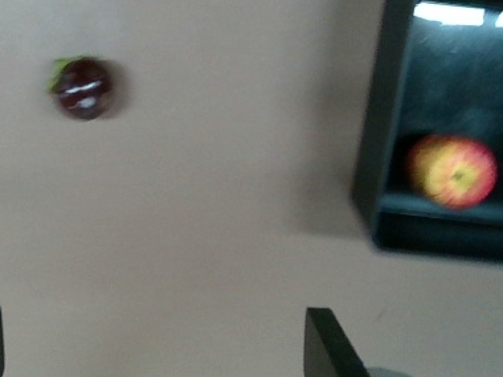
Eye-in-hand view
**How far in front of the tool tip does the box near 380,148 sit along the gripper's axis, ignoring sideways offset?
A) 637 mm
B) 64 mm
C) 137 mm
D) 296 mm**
D) 296 mm

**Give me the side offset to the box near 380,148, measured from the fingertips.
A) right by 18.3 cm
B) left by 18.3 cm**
A) right by 18.3 cm

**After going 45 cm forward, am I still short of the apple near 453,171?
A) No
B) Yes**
A) No

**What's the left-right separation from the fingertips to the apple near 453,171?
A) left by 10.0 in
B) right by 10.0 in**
B) right by 10.0 in

